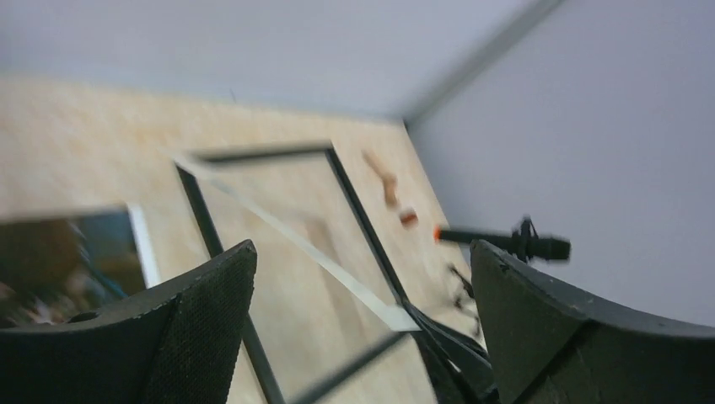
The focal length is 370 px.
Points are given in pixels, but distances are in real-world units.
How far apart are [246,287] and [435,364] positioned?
8.02 inches

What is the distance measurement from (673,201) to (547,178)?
23.5 centimetres

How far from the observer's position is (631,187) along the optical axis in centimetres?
73.8

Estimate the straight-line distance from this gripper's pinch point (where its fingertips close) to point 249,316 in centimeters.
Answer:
45.8

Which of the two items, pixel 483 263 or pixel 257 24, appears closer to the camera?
pixel 483 263

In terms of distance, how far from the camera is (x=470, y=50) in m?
0.911

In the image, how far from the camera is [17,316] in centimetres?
39.6

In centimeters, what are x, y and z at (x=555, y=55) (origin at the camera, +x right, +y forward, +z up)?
(43.7, 82.3, 33.4)

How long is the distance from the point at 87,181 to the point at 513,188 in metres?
0.867

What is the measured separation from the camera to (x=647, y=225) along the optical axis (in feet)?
2.369

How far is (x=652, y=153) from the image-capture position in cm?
71.0

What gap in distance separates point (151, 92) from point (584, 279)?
0.954 metres

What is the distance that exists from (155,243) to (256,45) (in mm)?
382

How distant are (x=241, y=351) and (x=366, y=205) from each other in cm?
40.6

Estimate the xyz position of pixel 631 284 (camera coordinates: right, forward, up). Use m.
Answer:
(0.556, 0.747, -0.170)

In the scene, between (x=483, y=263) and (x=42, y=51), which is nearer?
(x=483, y=263)

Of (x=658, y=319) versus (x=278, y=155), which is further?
(x=278, y=155)

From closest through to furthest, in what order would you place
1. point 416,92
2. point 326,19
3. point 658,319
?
point 658,319 < point 326,19 < point 416,92

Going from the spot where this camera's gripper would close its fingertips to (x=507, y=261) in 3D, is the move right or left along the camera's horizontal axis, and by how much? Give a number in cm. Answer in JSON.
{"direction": "right", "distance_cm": 4.6}

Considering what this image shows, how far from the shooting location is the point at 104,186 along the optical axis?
20.08 inches

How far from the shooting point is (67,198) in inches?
18.75

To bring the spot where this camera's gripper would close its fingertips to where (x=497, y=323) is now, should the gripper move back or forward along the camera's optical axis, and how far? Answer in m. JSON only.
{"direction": "back", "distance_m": 0.030}

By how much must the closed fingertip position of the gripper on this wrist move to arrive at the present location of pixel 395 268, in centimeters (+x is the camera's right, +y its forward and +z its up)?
(6.9, 63.2, -12.4)

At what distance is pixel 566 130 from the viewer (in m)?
0.818

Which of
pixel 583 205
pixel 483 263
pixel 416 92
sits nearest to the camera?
pixel 483 263

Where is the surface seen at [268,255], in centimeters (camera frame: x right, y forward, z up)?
(-16.0, 61.5, -9.0)

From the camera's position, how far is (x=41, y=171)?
472 mm
